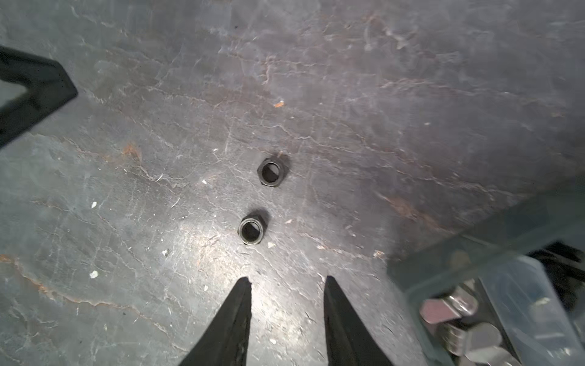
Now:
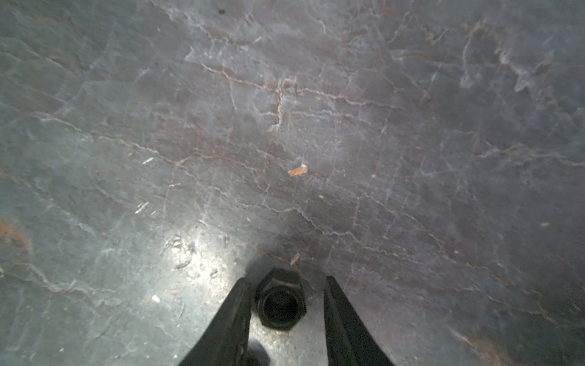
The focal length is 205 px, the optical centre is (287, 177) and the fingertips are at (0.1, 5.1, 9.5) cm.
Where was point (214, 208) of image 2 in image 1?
[234, 128]
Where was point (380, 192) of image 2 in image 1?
[325, 112]
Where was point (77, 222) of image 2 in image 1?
[164, 141]
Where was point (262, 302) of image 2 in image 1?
[260, 170]
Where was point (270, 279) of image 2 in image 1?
[264, 161]
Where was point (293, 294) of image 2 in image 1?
[277, 166]
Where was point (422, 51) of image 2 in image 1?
[342, 34]
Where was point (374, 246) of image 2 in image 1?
[324, 143]
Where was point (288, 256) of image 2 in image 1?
[275, 152]
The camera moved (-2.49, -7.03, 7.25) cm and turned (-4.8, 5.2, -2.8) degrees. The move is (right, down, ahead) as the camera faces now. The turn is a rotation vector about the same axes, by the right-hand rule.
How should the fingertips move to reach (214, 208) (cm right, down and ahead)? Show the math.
In image 1: (234, 128)
Lens distortion: small, but non-square pixels can throw off triangulation
Depth ≈ 9.7 cm
Right of the camera = (x − centre x) × depth ÷ focal length = (214 − 287) × 9.7 ÷ 205 = -3.5 cm
Down from the camera = (y − centre y) × depth ÷ focal length = (208 − 177) × 9.7 ÷ 205 = 1.5 cm
From the fingertips = (right, down, depth) − fingertips = (-3.5, 1.5, 9.7) − (0.1, 5.1, 9.5) = (-3.6, -3.6, 0.2) cm
Between the fingers? no
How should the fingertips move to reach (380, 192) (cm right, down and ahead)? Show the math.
In image 1: (325, 112)
Lens distortion: small, but non-square pixels can throw off triangulation
Depth ≈ 9.7 cm
Right of the camera = (x − centre x) × depth ÷ focal length = (380 − 287) × 9.7 ÷ 205 = 4.4 cm
Down from the camera = (y − centre y) × depth ÷ focal length = (192 − 177) × 9.7 ÷ 205 = 0.7 cm
From the fingertips = (right, down, depth) − fingertips = (4.4, 0.7, 9.7) − (0.1, 5.1, 9.5) = (4.3, -4.4, 0.2) cm
Between the fingers? no
